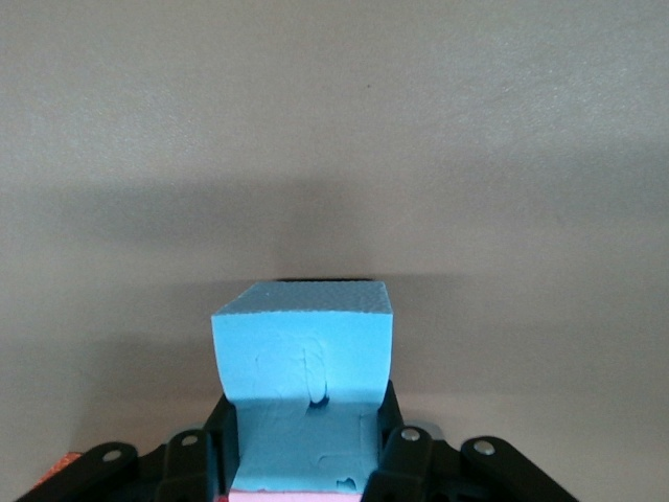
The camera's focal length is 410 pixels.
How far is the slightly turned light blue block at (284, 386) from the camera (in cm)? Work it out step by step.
Real span ≈ 5.3 cm
Endpoints: (224, 386), (386, 386)
Span in the image = 386 - 224 = 162 px
Depth = focal length × real span / span in the image = 410 × 5.3 / 162 = 13.4 cm
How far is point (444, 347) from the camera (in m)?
0.199
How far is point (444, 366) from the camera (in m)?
0.201
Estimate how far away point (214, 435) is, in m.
0.120
